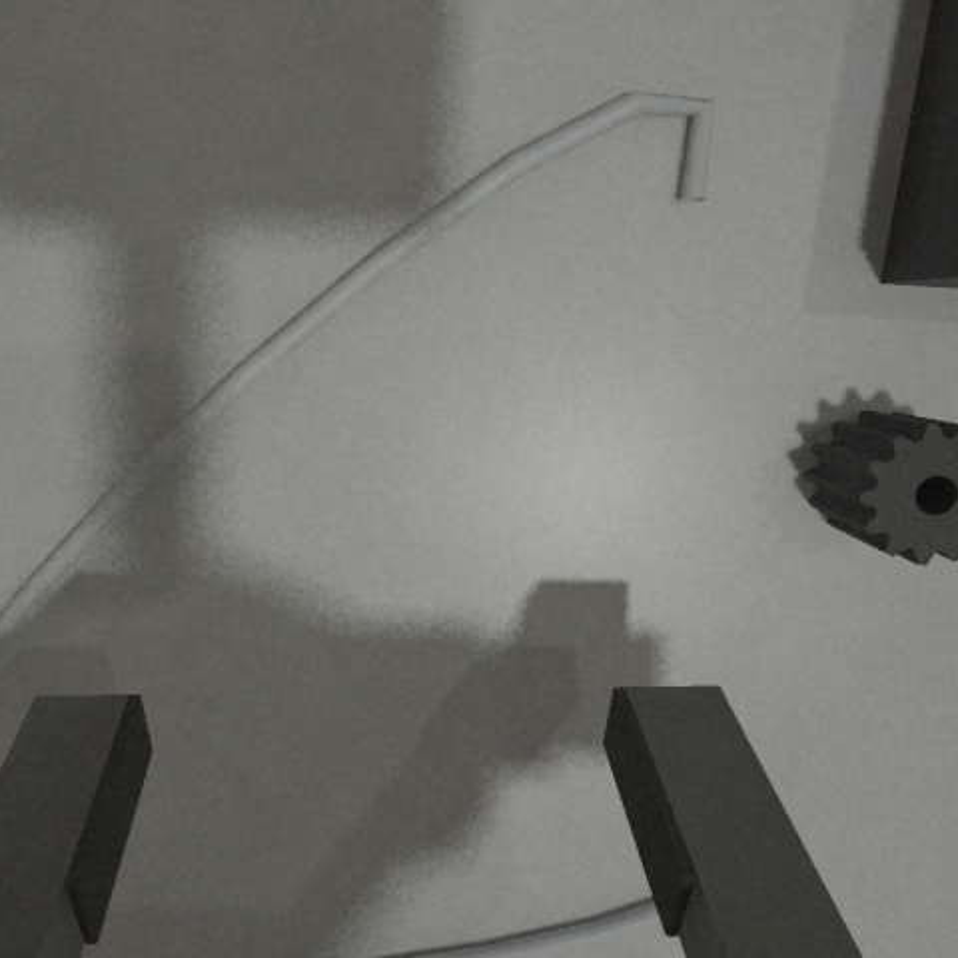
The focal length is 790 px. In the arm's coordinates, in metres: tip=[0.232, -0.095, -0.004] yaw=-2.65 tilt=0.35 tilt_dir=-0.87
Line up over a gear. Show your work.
Gear: pixel (891, 474)
Spot straight below the gripper: (388, 634)
Gap right in the picture ~ 0.069 m
Gap up in the picture ~ 0.030 m
Picture right, in the arm's axes = (cos(yaw), sin(yaw)) = (cos(-2.65), sin(-2.65)) = (-0.882, -0.472)
Picture up, in the arm's axes = (-sin(yaw), cos(yaw)) = (0.472, -0.882)
Move = gap right * picture right + gap up * picture up = 0.069 * (-0.882, -0.472) + 0.030 * (0.472, -0.882) = (-0.047, -0.059) m
New position = tip + move = (0.232, -0.095) + (-0.047, -0.059) = (0.185, -0.154) m
Distance to move = sqrt((-0.047)**2 + (-0.059)**2) = 0.075 m
Lined up to begin with (within 0.02 m)? 0.075 >= 0.02, so no
